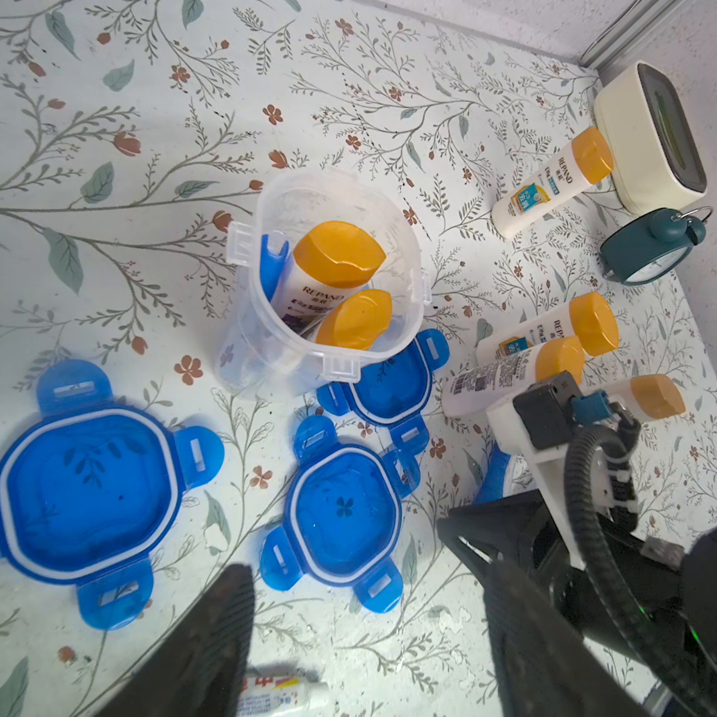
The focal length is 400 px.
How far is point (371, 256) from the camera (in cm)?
19.4
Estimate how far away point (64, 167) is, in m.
0.245
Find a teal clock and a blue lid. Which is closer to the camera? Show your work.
Teal clock: at (645, 250), depth ≈ 48.1 cm
Blue lid: at (334, 539), depth ≈ 26.4 cm
Comparison: 26.4 < 48.1
Closer: blue lid
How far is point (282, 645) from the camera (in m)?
0.238
